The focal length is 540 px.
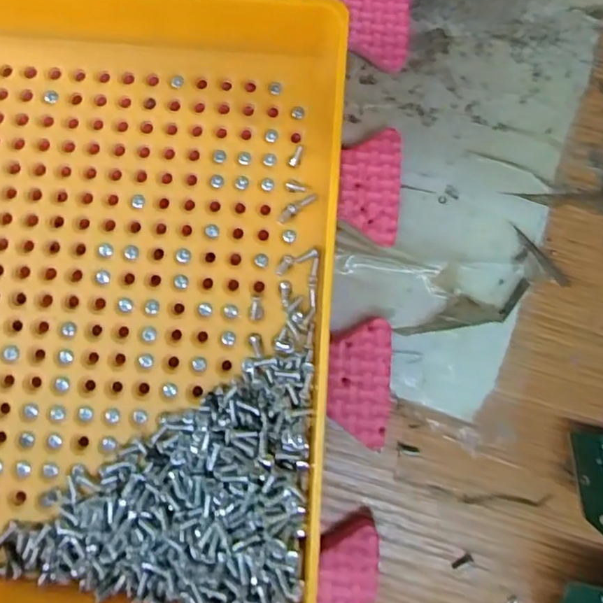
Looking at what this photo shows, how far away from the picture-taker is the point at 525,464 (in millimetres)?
168

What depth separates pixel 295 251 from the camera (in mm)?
149

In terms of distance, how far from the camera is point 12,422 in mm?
154

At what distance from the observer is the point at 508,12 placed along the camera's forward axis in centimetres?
16.3

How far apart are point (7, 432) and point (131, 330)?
0.130 feet

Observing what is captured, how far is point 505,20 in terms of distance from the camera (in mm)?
163

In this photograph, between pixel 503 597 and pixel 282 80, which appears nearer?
pixel 282 80

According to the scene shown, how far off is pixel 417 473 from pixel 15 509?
0.350ft

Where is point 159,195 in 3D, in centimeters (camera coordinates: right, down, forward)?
(-3.9, -3.1, 15.0)

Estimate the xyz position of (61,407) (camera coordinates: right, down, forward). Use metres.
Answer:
(-0.062, 0.025, 0.153)

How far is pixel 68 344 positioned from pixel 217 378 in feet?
0.132

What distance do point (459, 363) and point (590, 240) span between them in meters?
0.056

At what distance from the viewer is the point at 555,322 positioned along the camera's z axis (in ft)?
0.549

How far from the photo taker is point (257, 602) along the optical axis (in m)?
0.138

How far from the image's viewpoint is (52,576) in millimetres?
150

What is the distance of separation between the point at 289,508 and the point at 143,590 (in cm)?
3.9

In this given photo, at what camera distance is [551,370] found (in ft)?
0.550

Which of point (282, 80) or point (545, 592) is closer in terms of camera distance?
point (282, 80)

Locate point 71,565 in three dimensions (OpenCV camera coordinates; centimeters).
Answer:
(-5.5, 6.0, 15.0)

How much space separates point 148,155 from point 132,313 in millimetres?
43
